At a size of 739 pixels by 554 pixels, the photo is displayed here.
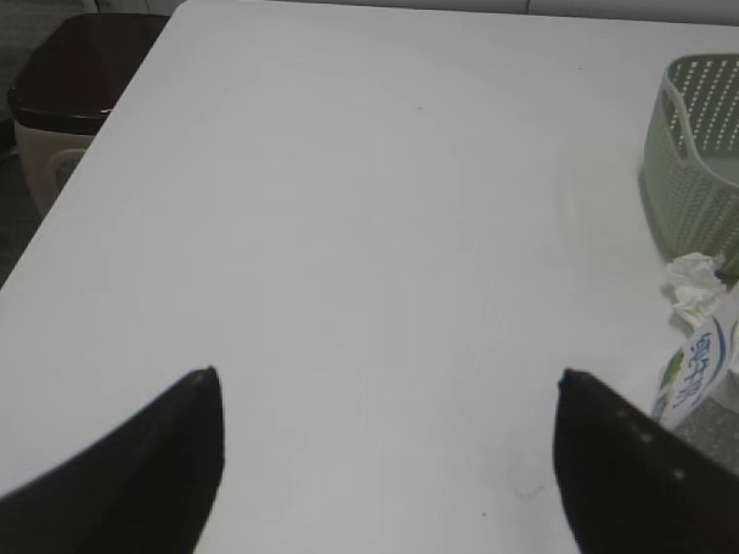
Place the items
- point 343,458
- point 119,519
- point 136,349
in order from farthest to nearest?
point 136,349, point 343,458, point 119,519

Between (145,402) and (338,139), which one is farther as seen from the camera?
(338,139)

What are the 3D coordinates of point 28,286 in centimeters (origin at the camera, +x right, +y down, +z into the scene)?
(-24.1, 0.6, 42.9)

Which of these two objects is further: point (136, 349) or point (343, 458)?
point (136, 349)

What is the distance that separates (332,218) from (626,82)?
1.081ft

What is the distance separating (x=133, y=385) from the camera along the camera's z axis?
1.248 feet

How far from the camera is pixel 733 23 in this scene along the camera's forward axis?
64.6 cm

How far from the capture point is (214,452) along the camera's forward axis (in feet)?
0.380

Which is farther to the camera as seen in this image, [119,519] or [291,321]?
[291,321]

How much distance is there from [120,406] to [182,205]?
0.563ft

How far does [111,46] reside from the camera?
877mm

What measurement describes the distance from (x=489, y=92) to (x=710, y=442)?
1.215 feet

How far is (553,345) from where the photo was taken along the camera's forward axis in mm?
393

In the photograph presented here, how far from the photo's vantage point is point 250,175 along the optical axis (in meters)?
0.498

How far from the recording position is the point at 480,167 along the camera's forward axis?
19.68 inches

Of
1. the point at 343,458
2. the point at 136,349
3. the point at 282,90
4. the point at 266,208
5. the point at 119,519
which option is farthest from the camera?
the point at 282,90

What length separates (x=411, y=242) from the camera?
1.478 feet

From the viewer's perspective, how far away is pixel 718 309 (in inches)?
12.67

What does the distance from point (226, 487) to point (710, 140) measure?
1.468 feet

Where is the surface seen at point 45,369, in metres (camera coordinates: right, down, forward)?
(-0.206, 0.059, 0.388)

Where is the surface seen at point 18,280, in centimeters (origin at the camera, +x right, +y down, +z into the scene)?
(-25.0, 0.2, 43.3)

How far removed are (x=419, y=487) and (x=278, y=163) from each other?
29.2 cm
